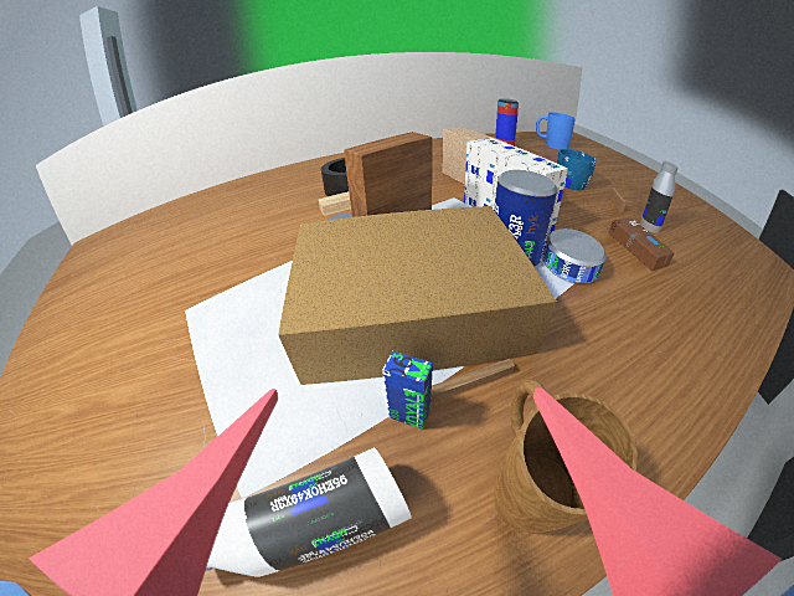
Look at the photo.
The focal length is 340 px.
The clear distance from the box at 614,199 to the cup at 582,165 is 5cm.
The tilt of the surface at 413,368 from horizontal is 0°.
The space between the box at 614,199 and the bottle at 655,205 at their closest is 4cm.
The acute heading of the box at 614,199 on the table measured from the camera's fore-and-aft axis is 11°.
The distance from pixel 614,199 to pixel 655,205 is 11cm.
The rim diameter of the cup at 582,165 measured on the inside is 8cm.
